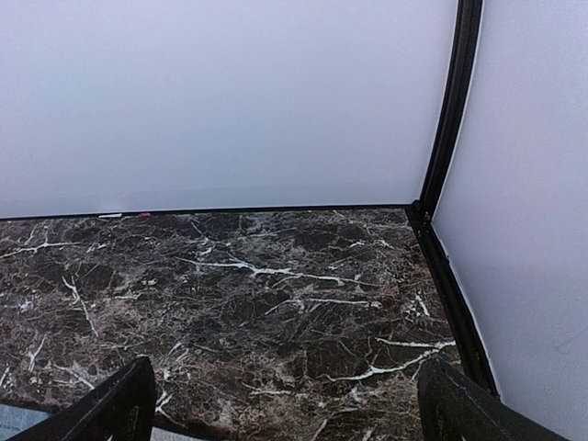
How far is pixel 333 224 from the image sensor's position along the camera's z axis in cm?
56.5

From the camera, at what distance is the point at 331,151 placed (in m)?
0.553

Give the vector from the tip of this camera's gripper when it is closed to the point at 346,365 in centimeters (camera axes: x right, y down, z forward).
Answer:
(7.7, 12.9, 27.0)

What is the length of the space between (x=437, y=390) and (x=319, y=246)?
0.440 metres

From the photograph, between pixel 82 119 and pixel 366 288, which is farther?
pixel 82 119

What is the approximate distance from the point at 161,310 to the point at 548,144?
565 mm

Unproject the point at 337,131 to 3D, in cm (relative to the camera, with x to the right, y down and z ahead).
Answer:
(9.1, -15.5, 53.0)

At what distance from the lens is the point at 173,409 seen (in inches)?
12.51

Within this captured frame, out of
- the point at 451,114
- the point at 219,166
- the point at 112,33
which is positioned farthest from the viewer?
the point at 219,166

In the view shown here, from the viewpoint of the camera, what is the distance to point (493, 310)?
0.393 meters

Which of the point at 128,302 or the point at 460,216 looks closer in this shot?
the point at 128,302

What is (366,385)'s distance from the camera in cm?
34.0

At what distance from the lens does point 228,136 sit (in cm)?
53.1

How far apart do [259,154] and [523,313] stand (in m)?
0.493

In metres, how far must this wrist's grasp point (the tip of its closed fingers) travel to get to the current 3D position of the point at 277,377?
0.297

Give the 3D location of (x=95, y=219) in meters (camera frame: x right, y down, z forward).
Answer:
(-0.410, -0.004, 0.595)

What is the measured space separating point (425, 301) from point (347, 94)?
0.351 m

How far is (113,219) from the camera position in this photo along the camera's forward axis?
1.946 feet

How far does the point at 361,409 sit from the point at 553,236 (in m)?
0.305

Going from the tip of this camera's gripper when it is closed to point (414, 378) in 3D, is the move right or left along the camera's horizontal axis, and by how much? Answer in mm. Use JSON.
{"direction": "right", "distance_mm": 163}

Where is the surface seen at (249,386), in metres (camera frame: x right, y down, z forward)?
(-0.044, 0.201, 0.346)

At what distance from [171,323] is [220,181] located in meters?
0.286

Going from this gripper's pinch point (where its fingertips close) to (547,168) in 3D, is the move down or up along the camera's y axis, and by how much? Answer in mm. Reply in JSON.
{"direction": "up", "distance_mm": 115}

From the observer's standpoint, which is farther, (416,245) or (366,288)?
(416,245)

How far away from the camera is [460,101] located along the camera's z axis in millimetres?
458

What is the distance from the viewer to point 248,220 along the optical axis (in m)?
0.579

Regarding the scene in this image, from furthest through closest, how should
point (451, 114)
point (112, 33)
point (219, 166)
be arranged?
point (219, 166)
point (451, 114)
point (112, 33)
